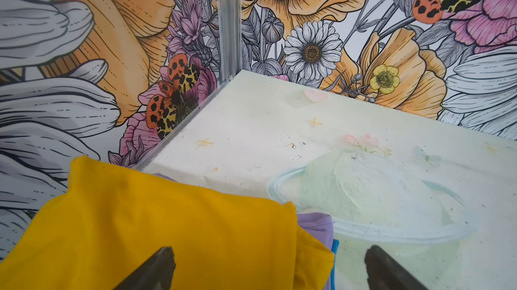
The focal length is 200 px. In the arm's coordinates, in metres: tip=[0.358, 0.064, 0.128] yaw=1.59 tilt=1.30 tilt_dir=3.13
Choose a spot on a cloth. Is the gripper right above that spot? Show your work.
Cloth: pixel (253, 269)
Spot straight below the gripper: (262, 288)
Error right in the picture ≈ -0.006 m
Error up in the picture ≈ 0.009 m
Picture right, in the arm's axes = (cos(yaw), sin(yaw)) = (cos(1.59), sin(1.59)) = (-0.019, 1.000)
Picture up, in the arm's axes = (-sin(yaw), cos(yaw)) = (-1.000, -0.019)
Move = error right × picture right + error up × picture up = -0.006 × (-0.019, 1.000) + 0.009 × (-1.000, -0.019) = (-0.009, -0.006) m
New position = tip + move = (0.358, 0.064) + (-0.009, -0.006) = (0.349, 0.058) m
Length of the move = √((-0.009)² + (-0.006)²) = 0.011 m
Lined up (within 0.02 m)? 0.011 < 0.02, so yes
